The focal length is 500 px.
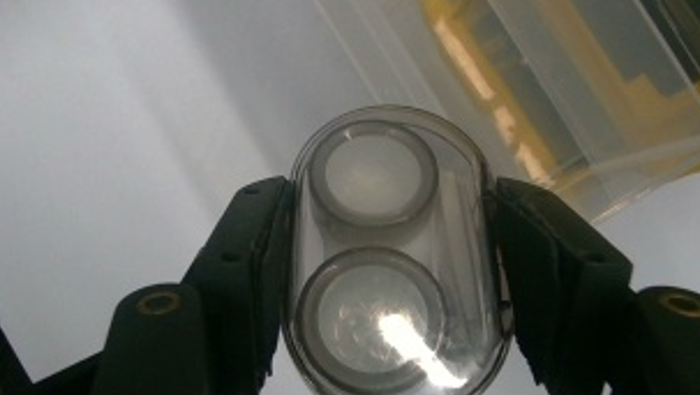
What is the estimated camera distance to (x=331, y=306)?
0.244ft

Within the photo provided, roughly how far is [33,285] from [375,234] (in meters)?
0.31

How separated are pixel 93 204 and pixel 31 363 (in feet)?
0.34

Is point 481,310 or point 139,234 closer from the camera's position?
point 481,310

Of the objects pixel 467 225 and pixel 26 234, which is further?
pixel 26 234

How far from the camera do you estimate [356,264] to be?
0.253 ft

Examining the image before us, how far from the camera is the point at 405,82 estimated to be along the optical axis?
343 millimetres

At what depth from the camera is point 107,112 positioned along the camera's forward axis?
0.33m

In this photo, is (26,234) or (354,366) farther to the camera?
(26,234)

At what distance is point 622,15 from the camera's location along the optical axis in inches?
7.93

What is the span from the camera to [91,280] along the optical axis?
1.036ft

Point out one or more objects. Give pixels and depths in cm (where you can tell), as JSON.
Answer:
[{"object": "clear oval capsule", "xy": [393, 264]}, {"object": "open drawer", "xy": [555, 56], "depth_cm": 23.8}]

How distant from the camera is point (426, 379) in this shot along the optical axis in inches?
2.77

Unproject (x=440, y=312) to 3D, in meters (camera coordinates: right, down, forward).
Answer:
(0.013, 0.017, 0.074)

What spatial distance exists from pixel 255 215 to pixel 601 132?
0.677ft

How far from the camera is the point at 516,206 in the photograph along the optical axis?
86mm

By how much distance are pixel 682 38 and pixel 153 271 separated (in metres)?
0.32

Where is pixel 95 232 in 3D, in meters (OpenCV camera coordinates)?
(-0.162, 0.022, 0.319)
